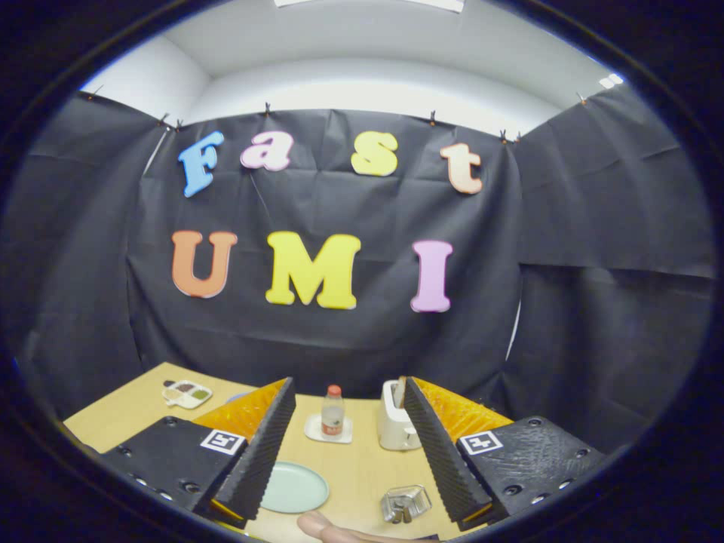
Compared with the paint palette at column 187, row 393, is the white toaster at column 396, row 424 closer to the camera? Yes
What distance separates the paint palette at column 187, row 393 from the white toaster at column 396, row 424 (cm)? 69.2 cm
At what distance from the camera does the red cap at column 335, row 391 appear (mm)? 503 mm
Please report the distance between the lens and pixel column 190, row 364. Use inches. 31.8 in
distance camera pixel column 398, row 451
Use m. 0.472 m
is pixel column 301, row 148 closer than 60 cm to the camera No
